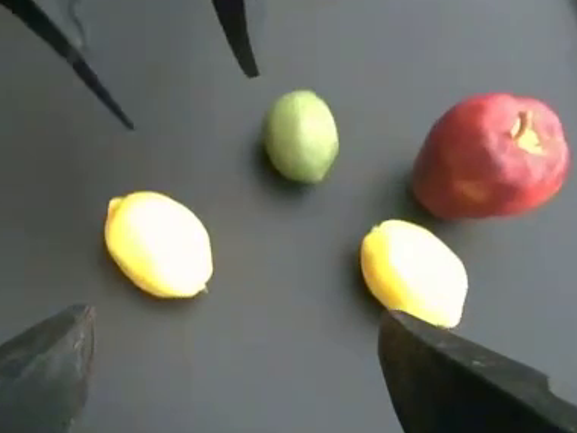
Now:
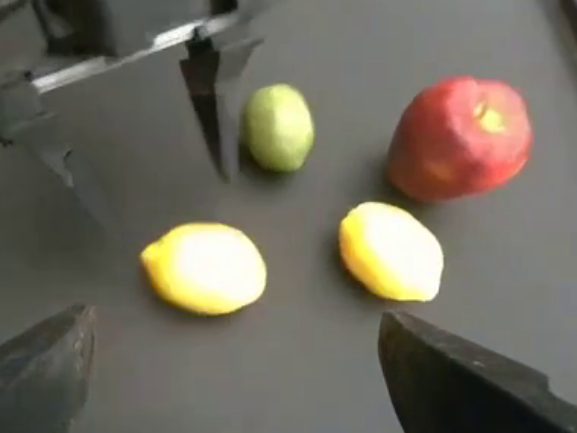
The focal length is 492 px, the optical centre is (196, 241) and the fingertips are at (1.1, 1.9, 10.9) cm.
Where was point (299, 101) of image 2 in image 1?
[325, 111]
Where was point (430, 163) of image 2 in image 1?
[461, 181]
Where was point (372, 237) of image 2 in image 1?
[396, 258]
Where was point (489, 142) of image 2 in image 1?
[525, 163]
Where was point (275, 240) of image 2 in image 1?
[294, 254]
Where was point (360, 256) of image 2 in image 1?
[383, 276]
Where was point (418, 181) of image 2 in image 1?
[445, 199]
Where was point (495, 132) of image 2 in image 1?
[532, 153]
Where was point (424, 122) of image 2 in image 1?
[457, 139]
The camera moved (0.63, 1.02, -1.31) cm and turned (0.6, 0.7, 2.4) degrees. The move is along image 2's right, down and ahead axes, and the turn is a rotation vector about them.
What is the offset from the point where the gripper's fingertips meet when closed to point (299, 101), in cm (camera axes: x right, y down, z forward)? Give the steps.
Match in image 1: (325, 111)
Lens distortion: small
Without the rotation = (325, 111) rotated by (-0.6, -0.7, -2.4) degrees = (313, 112)
Parallax in x = 313 - 299 = 14 px
Pixels from centre = 313 - 196 = 117 px
Depth = (focal length * move right - pixels from centre * move ahead) / parallax = (492 * 0.63 - 117 * (-1.31)) / 14 = (309.96 - (-153.27)) / 14 = 463.23 / 14 = 33.1 cm
Right of the camera = (x - centre x) * depth / focal length = (299 - 196) * 33.1 / 492 = 6.9 cm
Down from the camera = (y - centre y) * depth / focal length = (101 - 241) * 33.1 / 492 = -9.4 cm
From the fingertips = (right, down, depth) - fingertips = (6.9, -9.4, 33.1) - (1.1, 1.9, 10.9) = (5.8, -11.3, 22.2) cm
Would closing now pinch that exact spot? no
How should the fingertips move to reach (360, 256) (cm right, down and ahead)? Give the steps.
Match in image 1: (383, 276)
Lens distortion: small
Without the rotation = (383, 276) rotated by (-0.6, -0.7, -2.4) degrees = (378, 273)
Parallax in x = 378 - 360 = 18 px
Pixels from centre = 378 - 196 = 182 px
Depth = (focal length * move right - pixels from centre * move ahead) / parallax = (492 * 0.63 - 182 * (-1.31)) / 18 = (309.96 - (-238.42)) / 18 = 548.38 / 18 = 30.5 cm
Right of the camera = (x - centre x) * depth / focal length = (360 - 196) * 30.5 / 492 = 10.2 cm
Down from the camera = (y - centre y) * depth / focal length = (256 - 241) * 30.5 / 492 = 0.9 cm
From the fingertips = (right, down, depth) - fingertips = (10.2, 0.9, 30.5) - (1.1, 1.9, 10.9) = (9.1, -1.0, 19.6) cm
Would closing now pinch that exact spot? no
